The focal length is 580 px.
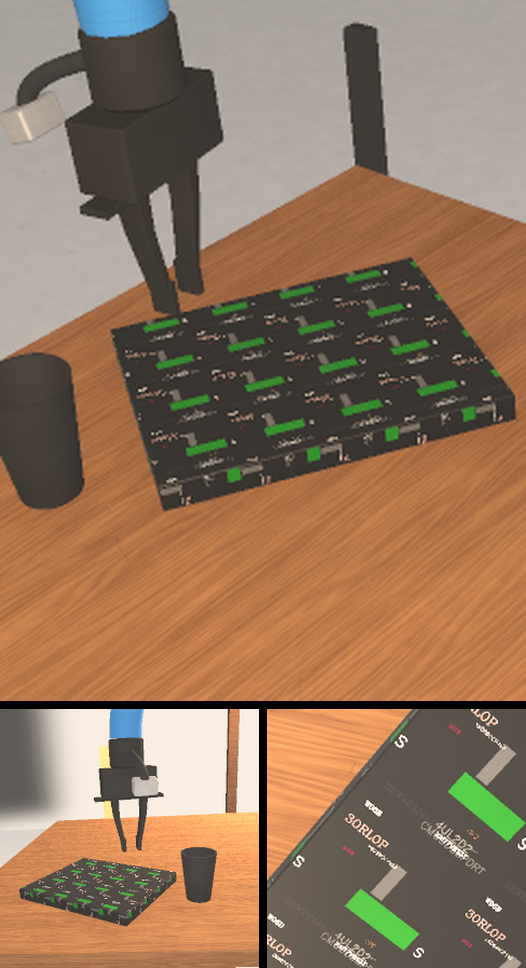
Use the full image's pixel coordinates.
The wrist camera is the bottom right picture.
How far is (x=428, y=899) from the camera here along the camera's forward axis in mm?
210

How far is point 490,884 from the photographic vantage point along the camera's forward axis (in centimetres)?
20.8

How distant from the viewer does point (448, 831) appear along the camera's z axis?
202mm

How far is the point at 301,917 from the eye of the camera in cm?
21.3

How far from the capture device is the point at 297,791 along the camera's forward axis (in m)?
0.220
